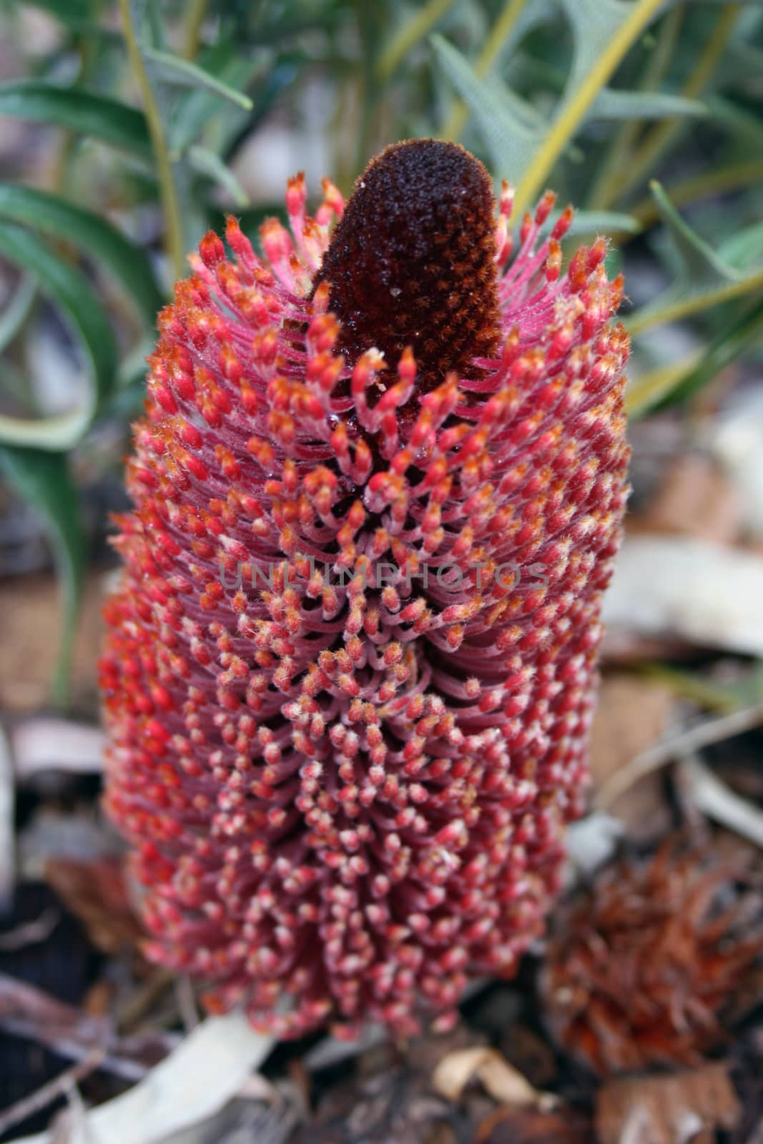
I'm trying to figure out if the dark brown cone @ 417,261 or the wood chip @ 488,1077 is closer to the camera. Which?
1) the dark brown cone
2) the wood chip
1) the dark brown cone
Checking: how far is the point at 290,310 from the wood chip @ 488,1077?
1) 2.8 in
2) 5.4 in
2) 5.4 in
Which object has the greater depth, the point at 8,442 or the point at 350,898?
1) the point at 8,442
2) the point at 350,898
1) the point at 8,442
